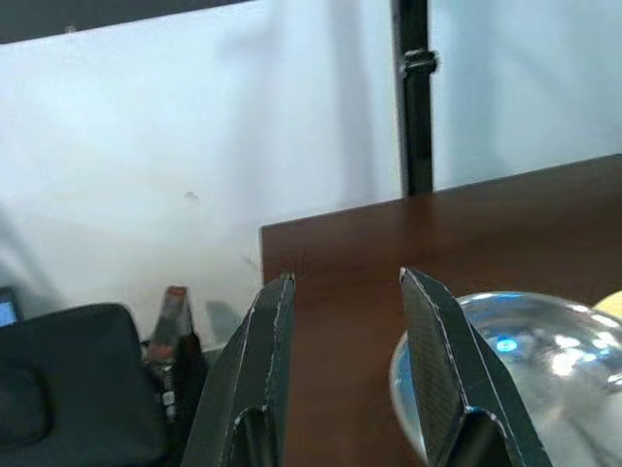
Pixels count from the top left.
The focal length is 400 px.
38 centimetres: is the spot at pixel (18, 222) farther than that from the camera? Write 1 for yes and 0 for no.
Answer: 1
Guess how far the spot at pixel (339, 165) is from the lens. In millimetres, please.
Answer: 796 millimetres
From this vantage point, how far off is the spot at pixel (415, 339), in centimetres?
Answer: 9.5 centimetres
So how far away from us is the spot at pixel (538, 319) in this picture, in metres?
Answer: 0.270 metres
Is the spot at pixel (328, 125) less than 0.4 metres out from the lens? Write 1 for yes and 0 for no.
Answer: 0
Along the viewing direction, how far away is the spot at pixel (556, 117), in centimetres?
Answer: 83.5 centimetres
